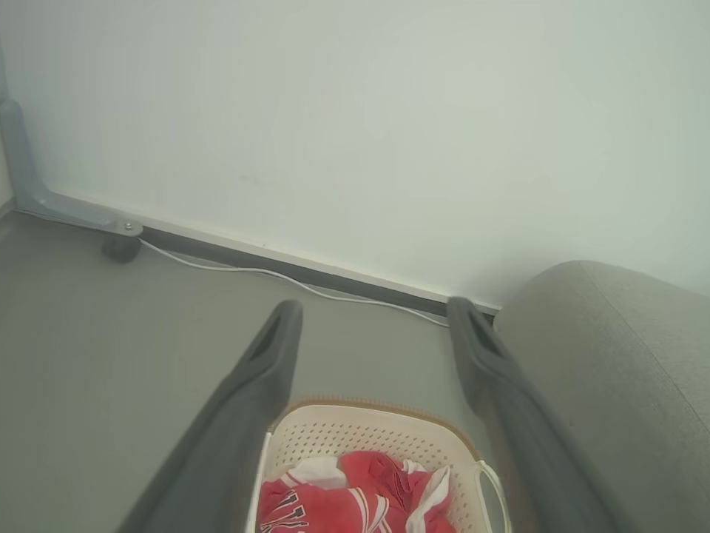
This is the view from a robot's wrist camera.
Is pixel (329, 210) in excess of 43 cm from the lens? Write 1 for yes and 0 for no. 1
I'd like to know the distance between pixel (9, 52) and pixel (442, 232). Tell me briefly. The distance separating pixel (9, 52) and pixel (442, 232) is roughly 79.3 cm.
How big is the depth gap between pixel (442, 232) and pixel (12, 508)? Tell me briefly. Pixel (442, 232) sits deeper in the scene than pixel (12, 508), by 38.2 cm.
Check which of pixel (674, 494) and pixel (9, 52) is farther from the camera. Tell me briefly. Of pixel (674, 494) and pixel (9, 52), the one farther from the camera is pixel (9, 52).
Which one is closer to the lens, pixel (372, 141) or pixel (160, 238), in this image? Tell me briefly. Weighing pixel (372, 141) against pixel (160, 238) for camera distance, the nearer is pixel (372, 141).
